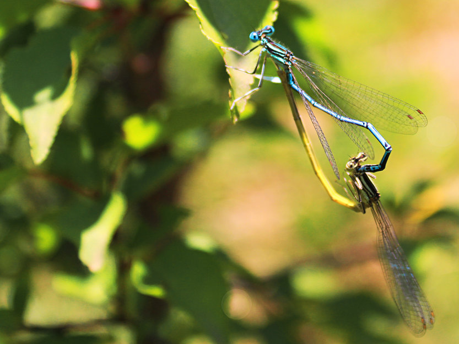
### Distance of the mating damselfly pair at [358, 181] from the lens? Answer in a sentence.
The image puts the mating damselfly pair at [358, 181] at a depth of 4.6 in.

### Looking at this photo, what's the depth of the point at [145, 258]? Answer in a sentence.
The image puts the point at [145, 258] at a depth of 4.3 in.

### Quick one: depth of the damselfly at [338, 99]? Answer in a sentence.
The damselfly at [338, 99] appears at a camera distance of 4.8 in.

